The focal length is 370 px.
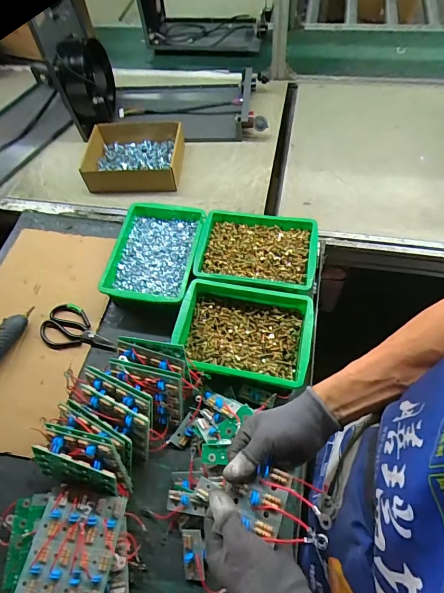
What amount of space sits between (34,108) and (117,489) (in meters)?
1.59

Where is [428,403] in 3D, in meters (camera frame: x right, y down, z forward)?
(0.170, 0.088, 0.303)

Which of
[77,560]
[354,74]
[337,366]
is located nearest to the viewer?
[77,560]

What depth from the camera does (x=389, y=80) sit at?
1157mm

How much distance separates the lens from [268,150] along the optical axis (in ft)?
3.39

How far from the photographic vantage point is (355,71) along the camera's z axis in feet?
3.89

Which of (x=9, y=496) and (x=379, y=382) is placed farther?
(x=9, y=496)

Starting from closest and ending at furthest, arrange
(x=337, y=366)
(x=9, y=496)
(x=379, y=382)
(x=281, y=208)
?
(x=379, y=382) → (x=9, y=496) → (x=281, y=208) → (x=337, y=366)

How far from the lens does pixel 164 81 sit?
122.0cm

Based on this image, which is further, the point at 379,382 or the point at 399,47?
the point at 399,47

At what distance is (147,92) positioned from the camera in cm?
119.6

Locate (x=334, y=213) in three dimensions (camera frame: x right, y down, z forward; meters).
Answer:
(0.275, -0.203, 0.899)

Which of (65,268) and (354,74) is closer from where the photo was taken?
(65,268)

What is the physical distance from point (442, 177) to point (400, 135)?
19.0 centimetres

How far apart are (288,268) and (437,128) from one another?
0.72m

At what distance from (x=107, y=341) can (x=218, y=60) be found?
1.08 metres

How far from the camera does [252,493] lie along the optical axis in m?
0.41

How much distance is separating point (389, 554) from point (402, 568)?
11 mm

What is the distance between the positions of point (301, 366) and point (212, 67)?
1.11m

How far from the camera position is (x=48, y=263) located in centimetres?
85.9

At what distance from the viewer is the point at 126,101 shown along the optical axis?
118.6 cm

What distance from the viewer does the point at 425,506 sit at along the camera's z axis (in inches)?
9.81

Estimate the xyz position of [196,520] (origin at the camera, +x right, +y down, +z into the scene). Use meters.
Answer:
(-0.039, 0.347, 0.576)
